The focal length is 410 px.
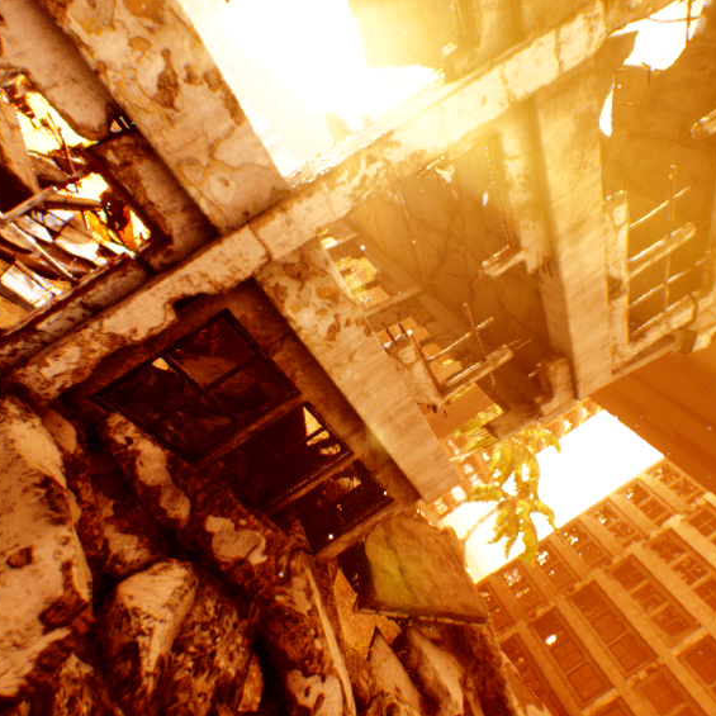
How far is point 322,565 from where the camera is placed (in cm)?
682

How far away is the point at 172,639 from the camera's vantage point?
11.6 ft

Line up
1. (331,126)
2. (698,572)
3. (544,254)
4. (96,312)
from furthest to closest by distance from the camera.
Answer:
(698,572) > (331,126) > (544,254) > (96,312)

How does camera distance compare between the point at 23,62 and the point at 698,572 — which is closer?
the point at 23,62

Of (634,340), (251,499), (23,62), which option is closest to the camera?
(23,62)

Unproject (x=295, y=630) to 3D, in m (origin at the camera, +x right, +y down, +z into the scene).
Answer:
(-0.65, 2.89, 4.36)

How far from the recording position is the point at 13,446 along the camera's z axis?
276cm

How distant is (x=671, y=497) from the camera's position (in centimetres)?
3138

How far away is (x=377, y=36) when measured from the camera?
19.6 feet

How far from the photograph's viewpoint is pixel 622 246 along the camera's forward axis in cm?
516

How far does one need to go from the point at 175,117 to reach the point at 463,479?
55.1m

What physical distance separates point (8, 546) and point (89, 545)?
3.30ft

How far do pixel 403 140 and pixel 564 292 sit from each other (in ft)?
9.93

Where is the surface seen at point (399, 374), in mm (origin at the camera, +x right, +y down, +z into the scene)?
(522, 199, 4990)

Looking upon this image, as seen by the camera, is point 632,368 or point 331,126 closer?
point 632,368

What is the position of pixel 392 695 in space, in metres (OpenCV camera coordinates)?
(0.52, 5.08, 6.19)

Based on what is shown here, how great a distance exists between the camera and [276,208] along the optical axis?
3288 mm

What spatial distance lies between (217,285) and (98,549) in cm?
234

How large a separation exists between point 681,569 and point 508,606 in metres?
12.6

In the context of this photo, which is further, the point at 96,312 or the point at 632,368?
the point at 632,368

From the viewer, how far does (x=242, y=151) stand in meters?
3.05

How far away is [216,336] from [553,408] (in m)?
6.87

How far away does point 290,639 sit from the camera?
425 centimetres
